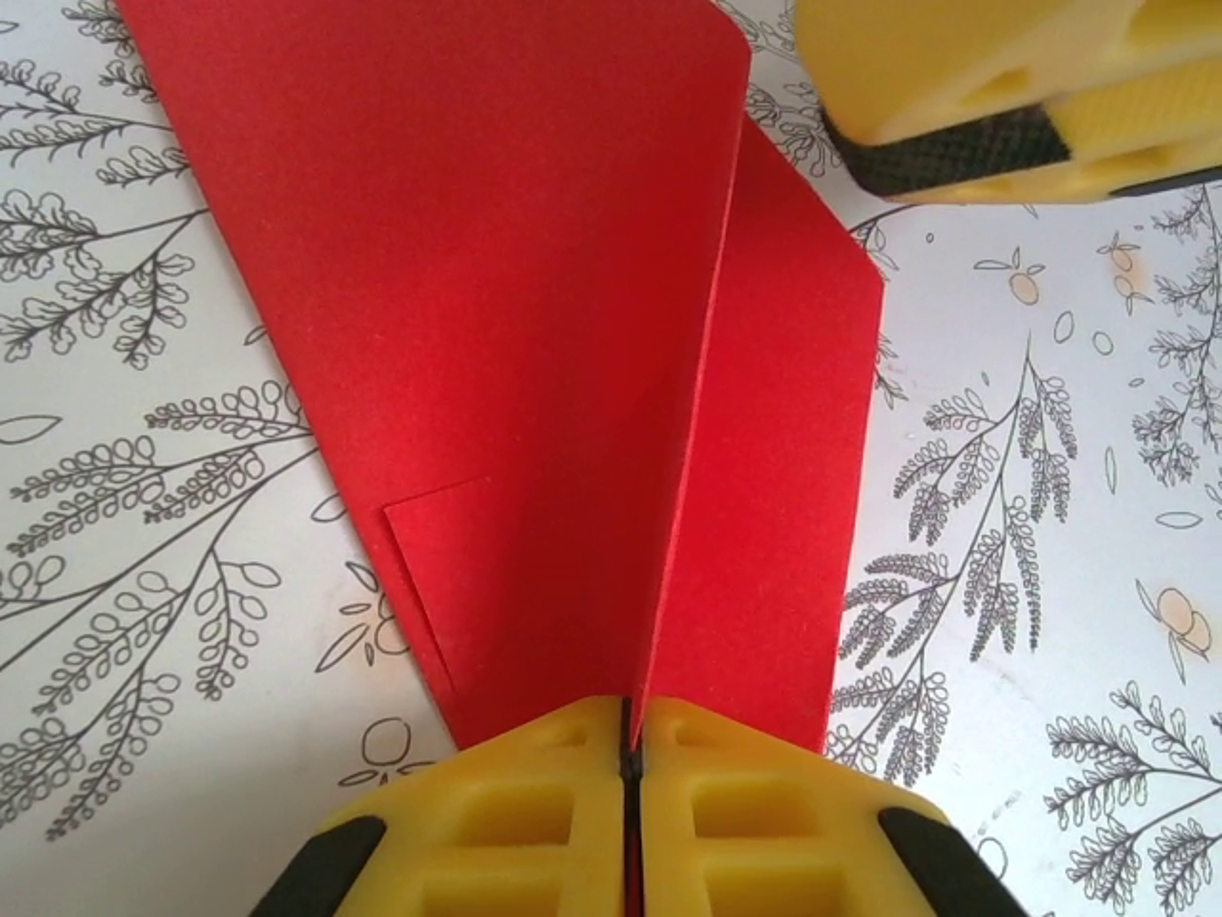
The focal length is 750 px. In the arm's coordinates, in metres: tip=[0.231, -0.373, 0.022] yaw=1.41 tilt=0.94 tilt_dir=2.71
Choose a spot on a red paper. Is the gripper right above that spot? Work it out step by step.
Red paper: at (468, 195)
Spot straight below the gripper: (616, 736)
Error right in the image ≈ -0.026 m
Error up in the image ≈ 0.082 m
Image right, in the arm's axes = (cos(yaw), sin(yaw)) = (cos(1.41), sin(1.41)) = (0.160, 0.987)
Image up, in the arm's axes = (-sin(yaw), cos(yaw)) = (-0.987, 0.160)
Move = error right × image right + error up × image up = -0.026 × (0.160, 0.987) + 0.082 × (-0.987, 0.160) = (-0.085, -0.013) m
Goal = tip + move = (0.231, -0.373) + (-0.085, -0.013) = (0.146, -0.386) m
Distance to move = √((-0.085)² + (-0.013)²) = 0.086 m
Lined up (within 0.02 m)? 0.086 ≥ 0.02, so no
